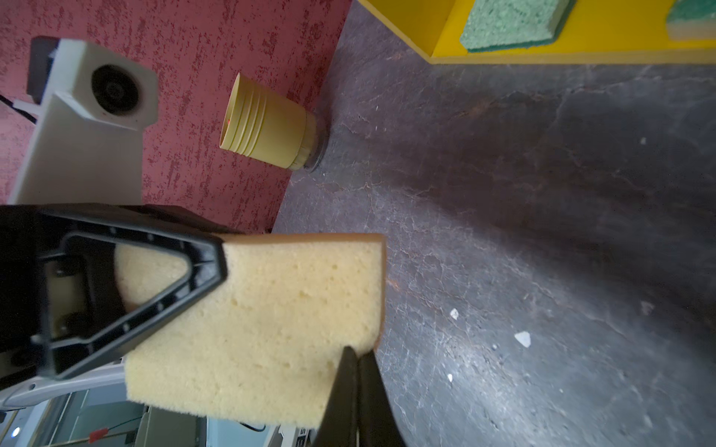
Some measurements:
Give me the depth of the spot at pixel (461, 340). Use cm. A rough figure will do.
19

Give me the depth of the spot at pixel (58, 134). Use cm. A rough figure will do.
11

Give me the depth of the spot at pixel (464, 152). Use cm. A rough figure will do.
22

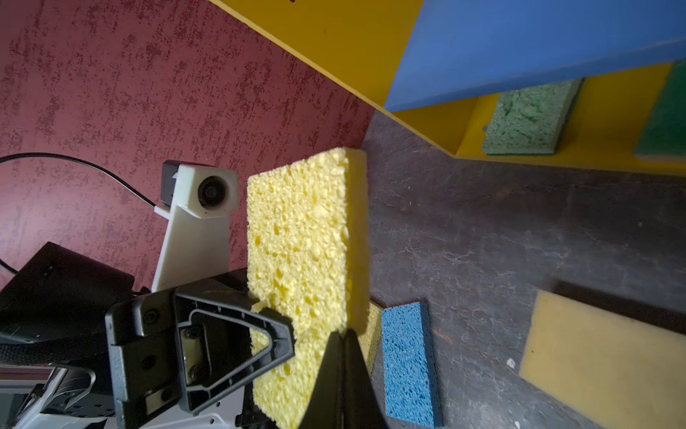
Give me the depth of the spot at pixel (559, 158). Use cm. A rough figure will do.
23

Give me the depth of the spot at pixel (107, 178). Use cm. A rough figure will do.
50

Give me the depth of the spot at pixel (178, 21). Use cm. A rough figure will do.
49

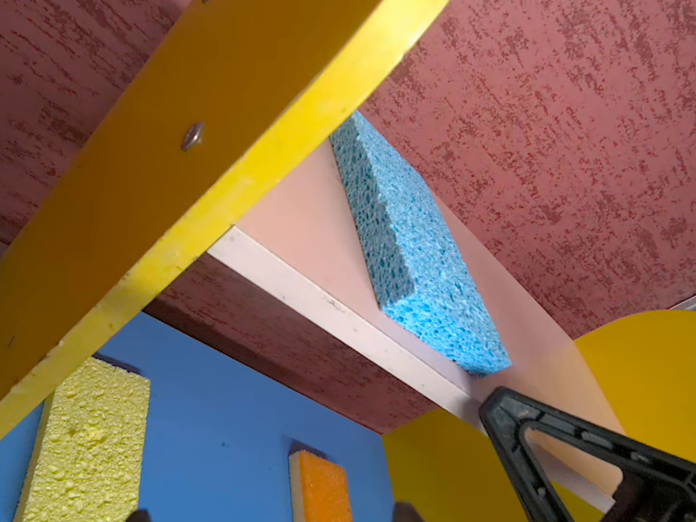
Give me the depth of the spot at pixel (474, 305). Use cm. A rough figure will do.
22

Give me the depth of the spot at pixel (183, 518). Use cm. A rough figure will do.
36

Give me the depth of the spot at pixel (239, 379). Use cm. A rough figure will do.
49

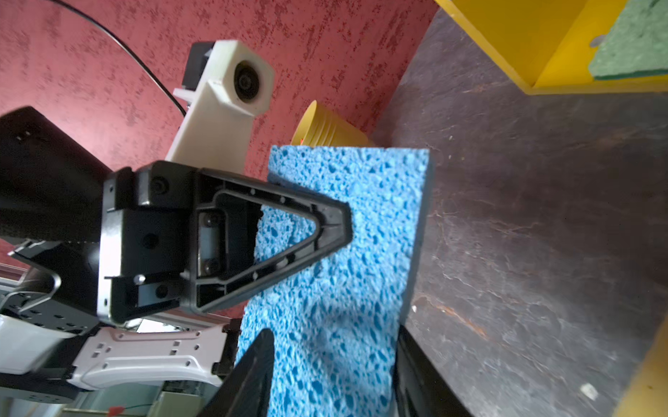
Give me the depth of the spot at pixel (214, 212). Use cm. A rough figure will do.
12

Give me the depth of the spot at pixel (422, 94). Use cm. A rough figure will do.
42

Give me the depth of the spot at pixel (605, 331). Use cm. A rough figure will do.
15

